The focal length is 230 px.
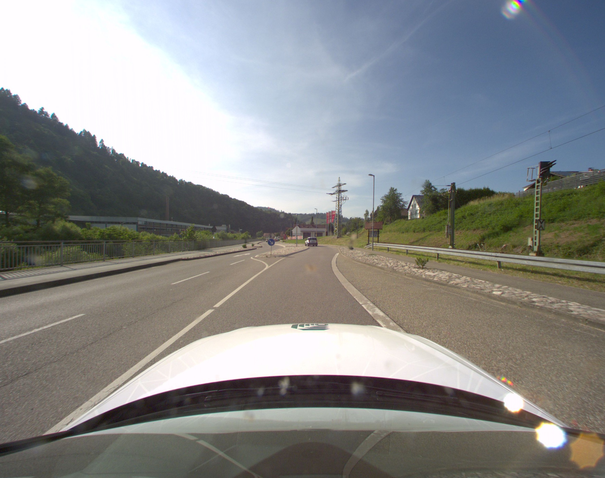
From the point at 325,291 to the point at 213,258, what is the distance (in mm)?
14435

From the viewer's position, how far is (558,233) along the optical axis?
18.2 m

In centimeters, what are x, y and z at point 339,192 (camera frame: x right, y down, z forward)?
(710, -976, 4970)

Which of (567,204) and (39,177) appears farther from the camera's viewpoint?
(39,177)

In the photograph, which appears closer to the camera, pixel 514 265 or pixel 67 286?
pixel 67 286

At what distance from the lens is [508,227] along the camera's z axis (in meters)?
24.7

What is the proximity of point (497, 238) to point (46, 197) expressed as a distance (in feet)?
356

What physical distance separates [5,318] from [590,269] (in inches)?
545

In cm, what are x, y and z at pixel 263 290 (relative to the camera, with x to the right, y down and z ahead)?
(-126, 151, 653)

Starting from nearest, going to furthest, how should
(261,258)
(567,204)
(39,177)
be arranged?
(261,258)
(567,204)
(39,177)

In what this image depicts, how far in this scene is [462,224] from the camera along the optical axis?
3452cm

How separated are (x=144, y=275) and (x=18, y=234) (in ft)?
153

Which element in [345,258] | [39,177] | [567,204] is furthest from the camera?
[39,177]

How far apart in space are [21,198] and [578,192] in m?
107

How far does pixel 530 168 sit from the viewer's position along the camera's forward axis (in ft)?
54.8

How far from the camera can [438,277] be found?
7.73m

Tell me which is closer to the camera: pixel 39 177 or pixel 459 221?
pixel 459 221

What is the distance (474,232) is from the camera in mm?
30192

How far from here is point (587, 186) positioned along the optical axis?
22.3 metres

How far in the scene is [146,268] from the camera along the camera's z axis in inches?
477

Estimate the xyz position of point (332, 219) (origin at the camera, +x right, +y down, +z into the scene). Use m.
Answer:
(6.79, -4.87, 61.00)

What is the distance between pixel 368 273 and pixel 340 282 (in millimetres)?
1975

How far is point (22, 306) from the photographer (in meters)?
5.47
